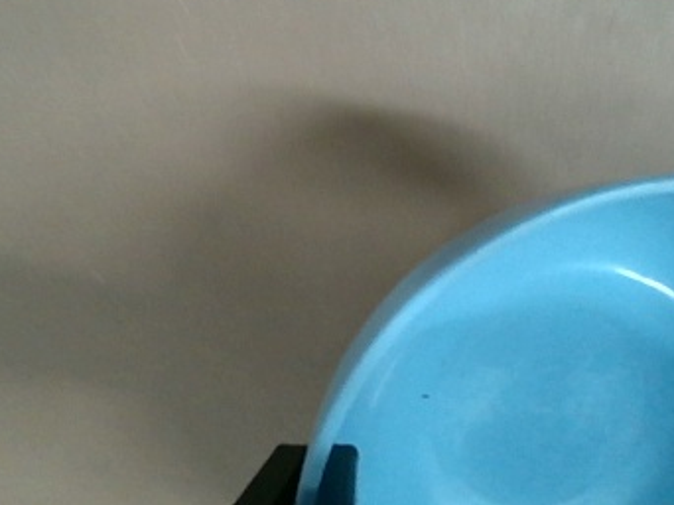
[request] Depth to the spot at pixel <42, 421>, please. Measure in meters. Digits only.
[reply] 0.222
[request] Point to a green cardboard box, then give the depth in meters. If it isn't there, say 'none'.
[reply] none
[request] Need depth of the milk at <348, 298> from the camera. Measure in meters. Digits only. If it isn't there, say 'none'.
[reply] none
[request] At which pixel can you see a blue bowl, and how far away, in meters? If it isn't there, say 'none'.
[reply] <665, 419>, 0.192 m
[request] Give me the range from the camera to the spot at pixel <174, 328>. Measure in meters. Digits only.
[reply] 0.218
